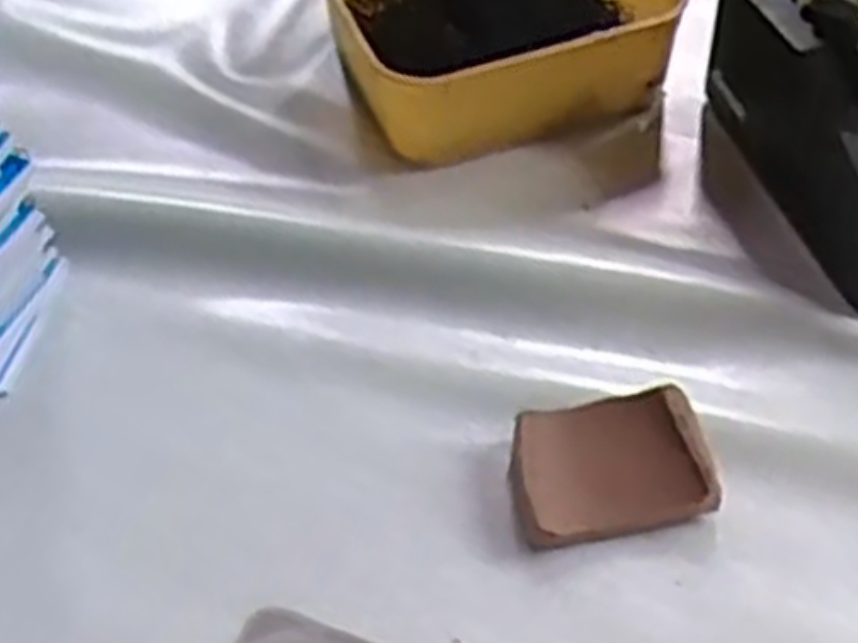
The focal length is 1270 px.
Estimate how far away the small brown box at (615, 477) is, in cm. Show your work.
Edge pixels: (510, 490), (711, 451)
True span ≈ 9.4 cm
Apparent span = sqrt((711 - 510)^2 + (490 - 451)^2) = 205 px
Depth = focal length * true span / apparent span = 1270 * 9.4 / 205 = 58.2 cm
